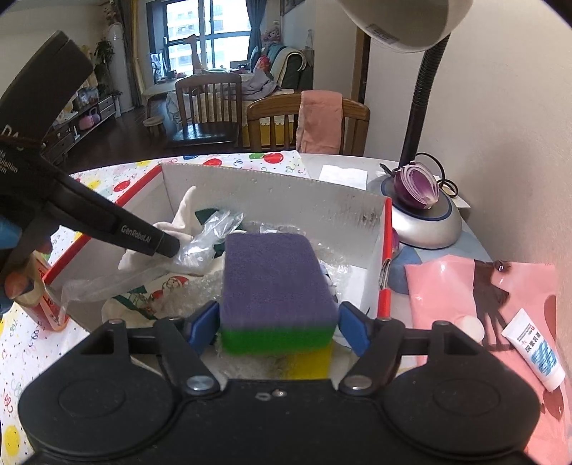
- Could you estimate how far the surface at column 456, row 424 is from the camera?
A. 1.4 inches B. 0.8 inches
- A
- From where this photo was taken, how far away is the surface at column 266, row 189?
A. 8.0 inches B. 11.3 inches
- B
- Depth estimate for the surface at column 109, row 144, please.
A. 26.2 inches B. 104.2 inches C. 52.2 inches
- B
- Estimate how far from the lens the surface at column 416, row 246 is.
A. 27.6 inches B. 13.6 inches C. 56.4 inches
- B
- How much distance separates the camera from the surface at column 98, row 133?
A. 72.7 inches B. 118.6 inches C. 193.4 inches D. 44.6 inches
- B
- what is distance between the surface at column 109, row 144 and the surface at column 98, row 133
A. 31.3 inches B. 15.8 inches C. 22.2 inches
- A
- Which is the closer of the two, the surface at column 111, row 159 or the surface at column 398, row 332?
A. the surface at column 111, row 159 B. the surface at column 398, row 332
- B
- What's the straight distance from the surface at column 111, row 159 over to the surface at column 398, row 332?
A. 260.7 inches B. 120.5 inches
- B
